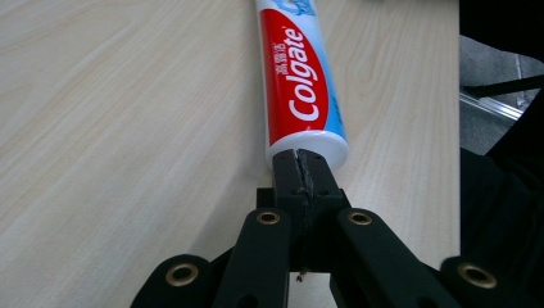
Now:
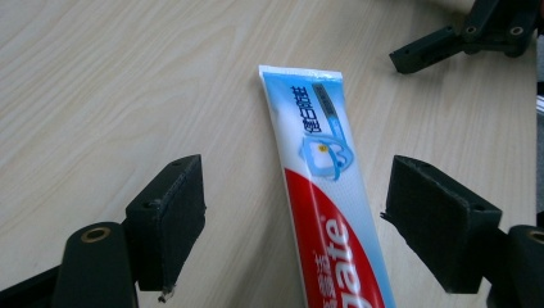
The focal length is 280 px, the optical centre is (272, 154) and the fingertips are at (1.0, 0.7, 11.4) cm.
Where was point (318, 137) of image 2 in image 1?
out of view
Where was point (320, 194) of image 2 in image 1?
[284, 16]
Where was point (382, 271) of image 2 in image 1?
[327, 68]
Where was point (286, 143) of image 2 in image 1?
out of view
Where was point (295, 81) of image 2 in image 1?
out of view
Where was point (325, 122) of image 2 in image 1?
out of view
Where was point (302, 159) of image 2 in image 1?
[272, 3]
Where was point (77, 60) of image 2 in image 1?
out of view
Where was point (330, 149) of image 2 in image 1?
[297, 3]
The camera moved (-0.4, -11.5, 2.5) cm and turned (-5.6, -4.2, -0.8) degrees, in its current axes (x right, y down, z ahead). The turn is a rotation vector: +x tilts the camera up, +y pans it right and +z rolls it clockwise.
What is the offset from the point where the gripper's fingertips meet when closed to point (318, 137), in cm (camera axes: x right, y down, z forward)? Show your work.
In image 1: out of view, so can't triangulate
Depth ≈ 15.2 cm
Right of the camera = (x - centre x) * depth / focal length = (318 - 272) * 15.2 / 280 = 2.5 cm
Down from the camera = (y - centre y) * depth / focal length = (137 - 154) * 15.2 / 280 = -0.9 cm
Offset = (right, down, depth) - fingertips = (2.5, -0.9, 15.2) - (1.0, 0.7, 11.4) = (1.5, -1.6, 3.8) cm
Between the fingers? no
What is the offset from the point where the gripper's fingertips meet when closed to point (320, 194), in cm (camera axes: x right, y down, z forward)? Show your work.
In image 1: (284, 16)
Lens distortion: small
Without the rotation = (284, 16) rotated by (5.6, 4.2, 0.8) degrees = (308, -21)
Parallax in y = -21 - 194 = -215 px
Pixels from centre = -21 - 154 = -175 px
Depth = (focal length * move down - pixels from centre * move ahead) / parallax = (280 * (-11.5) - (-175) * 2.5) / (-215) = (-3220 - (-437.5)) / (-215) = -2782.5 / (-215) = 12.9 cm
Right of the camera = (x - centre x) * depth / focal length = (320 - 272) * 12.9 / 280 = 2.2 cm
Down from the camera = (y - centre y) * depth / focal length = (194 - 154) * 12.9 / 280 = 1.8 cm
Offset = (right, down, depth) - fingertips = (2.2, 1.8, 12.9) - (1.0, 0.7, 11.4) = (1.2, 1.1, 1.5) cm
Between the fingers? maybe
